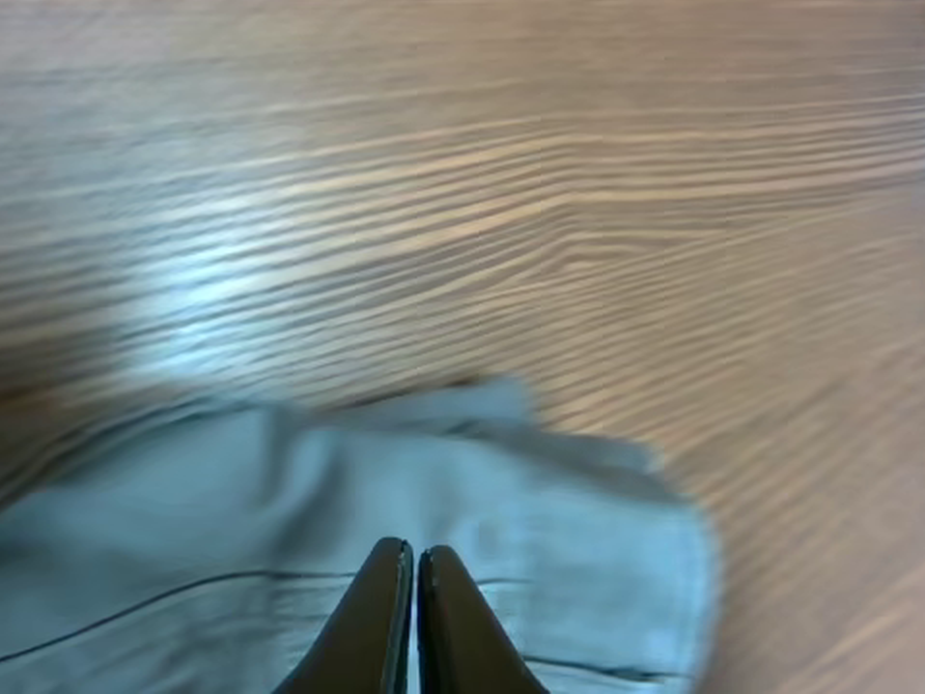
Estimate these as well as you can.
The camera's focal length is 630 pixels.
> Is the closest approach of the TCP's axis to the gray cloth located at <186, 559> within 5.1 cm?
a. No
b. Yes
a
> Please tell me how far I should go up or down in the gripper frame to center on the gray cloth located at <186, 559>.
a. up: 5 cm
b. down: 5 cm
b
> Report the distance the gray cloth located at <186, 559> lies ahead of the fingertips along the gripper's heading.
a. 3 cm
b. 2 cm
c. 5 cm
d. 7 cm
c
